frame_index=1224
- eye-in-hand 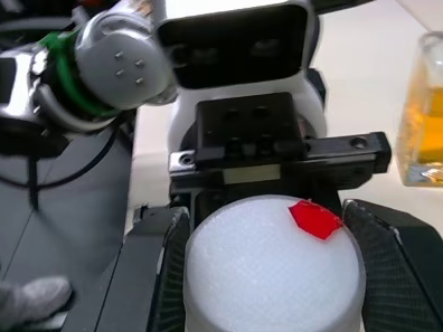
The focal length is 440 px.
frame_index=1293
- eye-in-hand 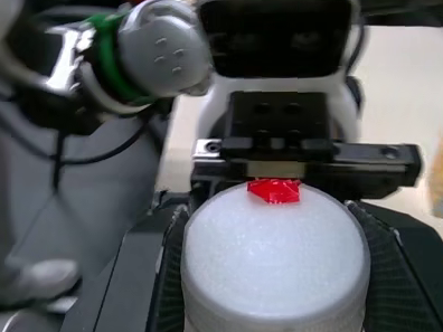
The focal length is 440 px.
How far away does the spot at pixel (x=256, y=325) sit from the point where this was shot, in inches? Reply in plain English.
The spot at pixel (x=256, y=325) sits 3 in from the camera.
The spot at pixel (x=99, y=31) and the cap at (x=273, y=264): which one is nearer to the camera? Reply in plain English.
Comparing how far the spot at pixel (x=99, y=31) and the cap at (x=273, y=264) are from the camera, the nearer is the cap at (x=273, y=264).
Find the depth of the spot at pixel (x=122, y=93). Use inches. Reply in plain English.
Judging by eye, the spot at pixel (x=122, y=93) is 11 in from the camera.
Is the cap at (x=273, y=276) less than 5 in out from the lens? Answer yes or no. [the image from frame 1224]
yes
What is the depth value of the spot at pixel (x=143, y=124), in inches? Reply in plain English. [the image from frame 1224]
The spot at pixel (x=143, y=124) is at a depth of 18 in.
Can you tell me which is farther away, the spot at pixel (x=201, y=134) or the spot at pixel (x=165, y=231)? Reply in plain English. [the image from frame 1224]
Of the spot at pixel (x=201, y=134) and the spot at pixel (x=165, y=231), the one with the larger depth is the spot at pixel (x=201, y=134).
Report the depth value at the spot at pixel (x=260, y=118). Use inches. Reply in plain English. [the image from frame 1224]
The camera's distance to the spot at pixel (x=260, y=118) comes out to 6 in.
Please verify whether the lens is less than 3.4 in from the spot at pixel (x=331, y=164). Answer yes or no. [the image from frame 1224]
no
